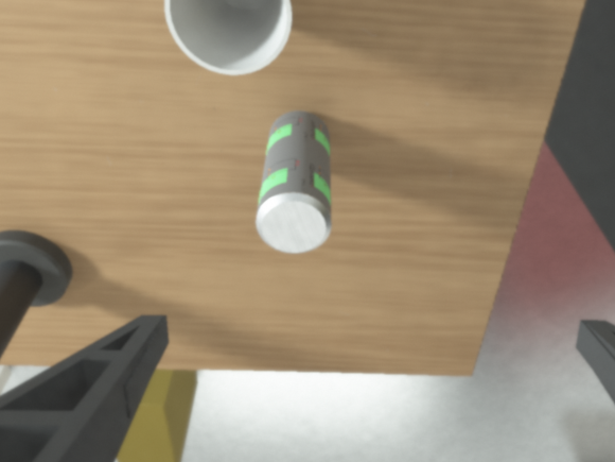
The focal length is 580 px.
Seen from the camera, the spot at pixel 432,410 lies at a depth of 225.1 centimetres.
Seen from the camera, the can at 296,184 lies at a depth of 39.9 centimetres.
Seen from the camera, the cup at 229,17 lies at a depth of 42.6 centimetres.
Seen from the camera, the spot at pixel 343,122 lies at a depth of 50.1 centimetres.
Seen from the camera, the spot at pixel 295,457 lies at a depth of 246.2 centimetres.
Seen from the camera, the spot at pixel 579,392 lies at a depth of 216.9 centimetres.
